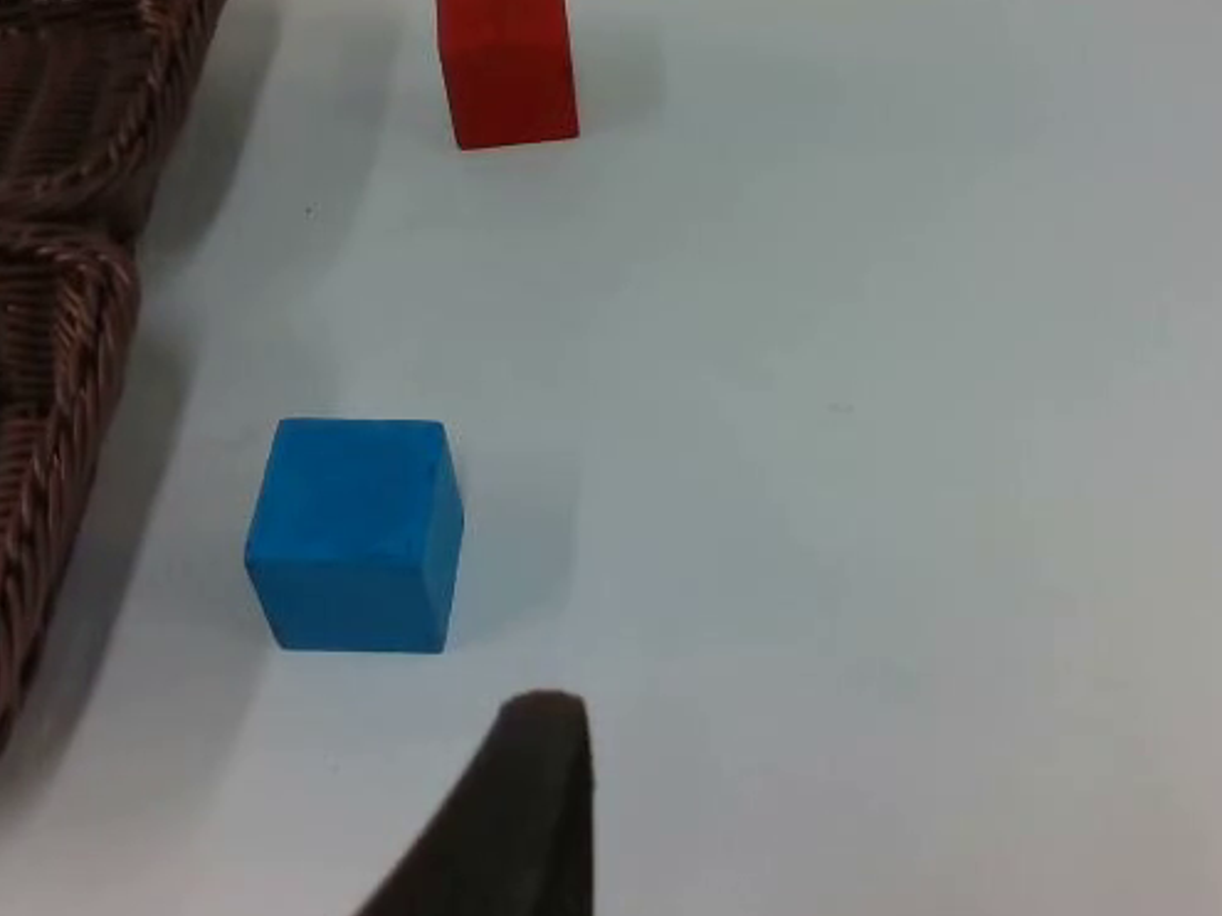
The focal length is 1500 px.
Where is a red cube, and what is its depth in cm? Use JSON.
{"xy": [502, 13], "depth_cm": 55.9}
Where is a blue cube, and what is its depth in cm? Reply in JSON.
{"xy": [354, 539], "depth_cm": 40.9}
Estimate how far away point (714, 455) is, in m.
0.483
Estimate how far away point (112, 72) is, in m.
0.599
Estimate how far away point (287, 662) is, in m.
0.440
